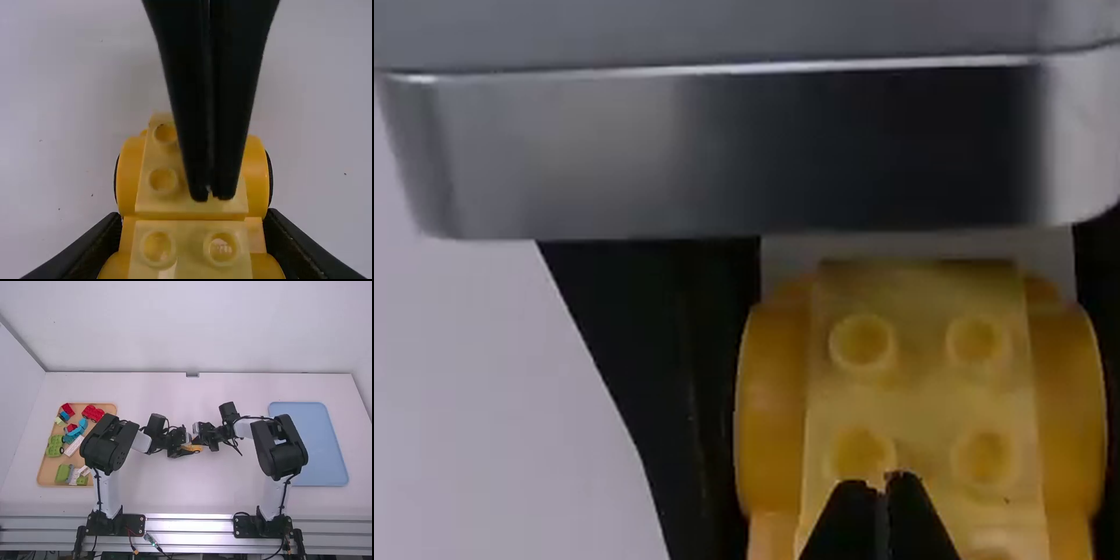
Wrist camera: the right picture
horizontal and vertical fingertip correction for the studded yellow plastic car seen at x=919, y=410 (m; count right and up as positive): [0.005, 0.006]
jaw tips to the studded yellow plastic car seen at x=919, y=410 forward along the approach axis (m): 0.013
